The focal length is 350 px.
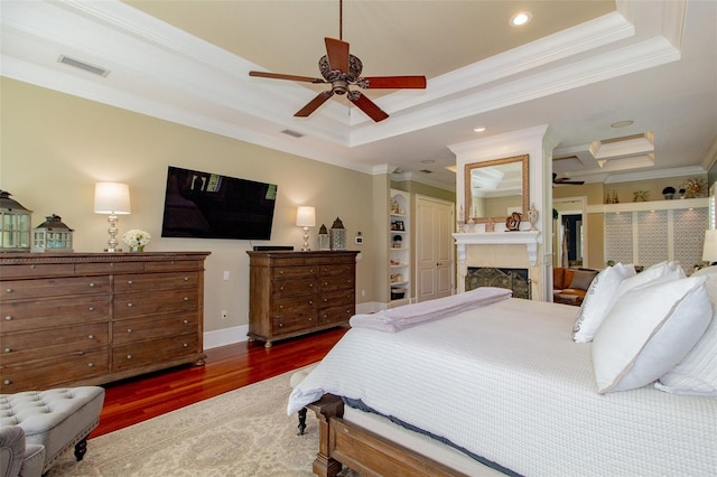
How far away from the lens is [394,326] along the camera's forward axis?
6.05 feet

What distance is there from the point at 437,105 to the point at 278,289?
2.97 m

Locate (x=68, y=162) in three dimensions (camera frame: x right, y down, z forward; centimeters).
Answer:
(-268, -70, 319)

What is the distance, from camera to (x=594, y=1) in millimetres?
2676

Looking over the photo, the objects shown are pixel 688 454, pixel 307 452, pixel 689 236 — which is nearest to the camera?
pixel 688 454

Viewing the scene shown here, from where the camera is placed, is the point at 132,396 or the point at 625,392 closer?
the point at 625,392

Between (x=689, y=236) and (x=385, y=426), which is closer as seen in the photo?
(x=385, y=426)

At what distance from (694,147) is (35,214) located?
26.9 ft

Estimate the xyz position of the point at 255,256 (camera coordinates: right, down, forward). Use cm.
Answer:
(-132, 24, 444)

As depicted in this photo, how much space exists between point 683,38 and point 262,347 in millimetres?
4824

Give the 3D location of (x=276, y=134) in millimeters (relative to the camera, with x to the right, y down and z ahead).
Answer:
(-1112, -1400, 4668)

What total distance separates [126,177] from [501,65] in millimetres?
3979

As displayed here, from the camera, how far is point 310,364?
142 inches

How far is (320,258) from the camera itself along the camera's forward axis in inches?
190

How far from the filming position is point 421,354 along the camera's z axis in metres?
1.62

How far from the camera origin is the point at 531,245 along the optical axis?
4.44m

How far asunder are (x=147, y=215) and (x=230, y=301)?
1.40 metres

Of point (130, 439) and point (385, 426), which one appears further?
point (130, 439)

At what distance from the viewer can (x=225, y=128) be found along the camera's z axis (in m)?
4.31

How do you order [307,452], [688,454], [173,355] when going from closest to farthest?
1. [688,454]
2. [307,452]
3. [173,355]

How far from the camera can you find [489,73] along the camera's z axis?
140 inches

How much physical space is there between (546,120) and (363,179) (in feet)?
10.3

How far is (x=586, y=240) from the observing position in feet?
24.0
